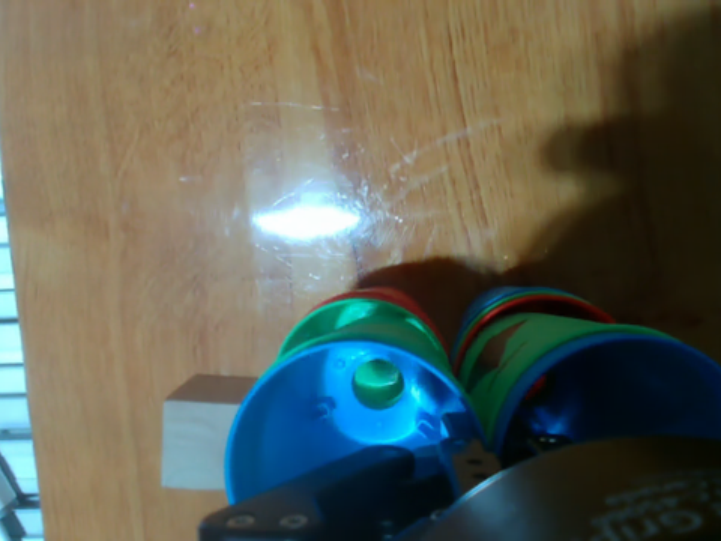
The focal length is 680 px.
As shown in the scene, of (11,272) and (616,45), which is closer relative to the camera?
(616,45)

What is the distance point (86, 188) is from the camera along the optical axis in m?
0.40

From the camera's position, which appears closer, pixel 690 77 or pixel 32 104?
pixel 690 77

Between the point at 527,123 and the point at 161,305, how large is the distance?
0.777 ft

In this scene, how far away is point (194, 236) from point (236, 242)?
25mm

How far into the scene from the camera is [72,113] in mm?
396

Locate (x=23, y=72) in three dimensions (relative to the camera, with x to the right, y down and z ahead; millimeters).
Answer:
(-194, -114, 396)

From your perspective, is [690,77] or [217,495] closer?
[690,77]

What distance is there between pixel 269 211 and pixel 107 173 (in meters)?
0.10

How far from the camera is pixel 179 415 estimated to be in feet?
1.17

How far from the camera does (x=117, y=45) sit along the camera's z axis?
390 millimetres

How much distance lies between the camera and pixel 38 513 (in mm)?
427

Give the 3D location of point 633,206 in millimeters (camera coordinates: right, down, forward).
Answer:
(153, -36, 380)

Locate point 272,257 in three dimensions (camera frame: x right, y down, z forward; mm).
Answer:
(-51, -7, 397)

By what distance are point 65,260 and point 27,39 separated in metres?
0.13

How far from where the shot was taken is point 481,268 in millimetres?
390

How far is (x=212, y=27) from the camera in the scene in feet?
1.26

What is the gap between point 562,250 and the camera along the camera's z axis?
386 mm

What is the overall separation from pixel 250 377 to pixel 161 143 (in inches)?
5.76

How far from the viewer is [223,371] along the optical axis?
40.7cm

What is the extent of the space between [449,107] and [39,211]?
247 millimetres
